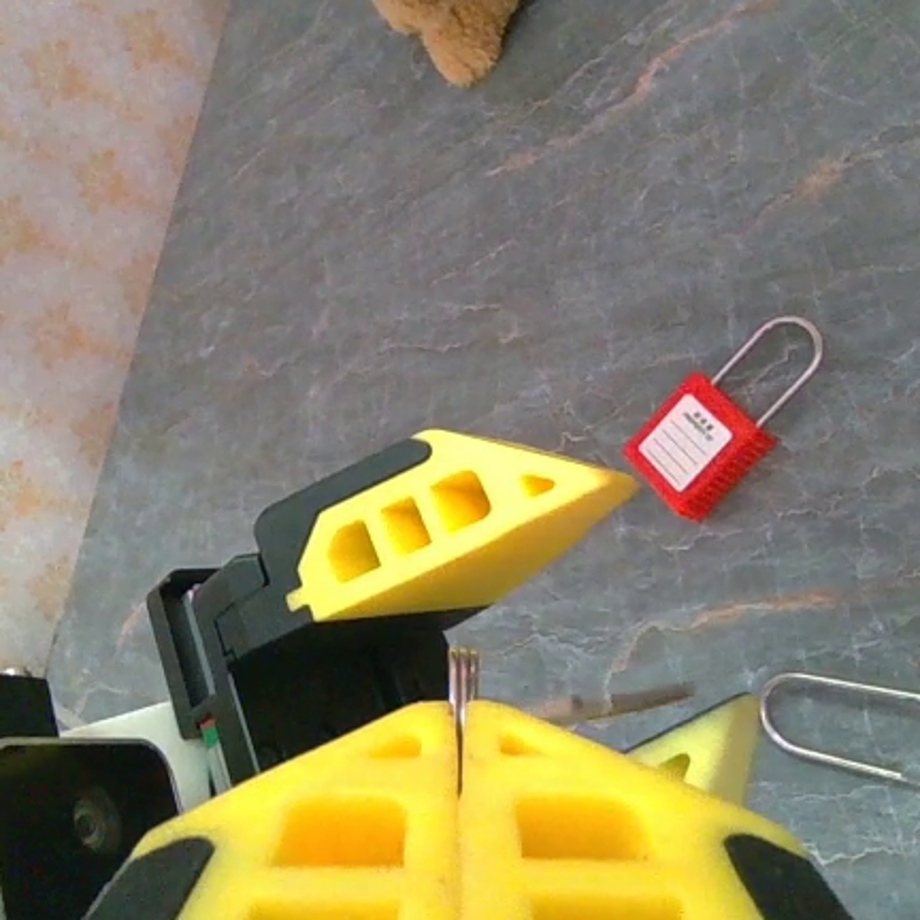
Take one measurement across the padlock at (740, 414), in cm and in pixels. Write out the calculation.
Actual span: about 3.9 cm
Endpoints: (699, 373), (771, 445)
Span in pixels = sqrt((771 - 699)^2 + (445 - 373)^2) = 102 px
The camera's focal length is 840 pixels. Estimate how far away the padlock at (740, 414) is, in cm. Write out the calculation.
Distance from the camera = focal length * actual span / span in pixels = 840 * 3.9 / 102 = 32.1 cm
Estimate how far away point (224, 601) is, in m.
0.168
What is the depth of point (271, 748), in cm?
15.8
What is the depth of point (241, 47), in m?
0.691
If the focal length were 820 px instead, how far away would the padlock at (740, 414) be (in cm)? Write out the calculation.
Distance from the camera = focal length * actual span / span in pixels = 820 * 3.9 / 102 = 31.4 cm
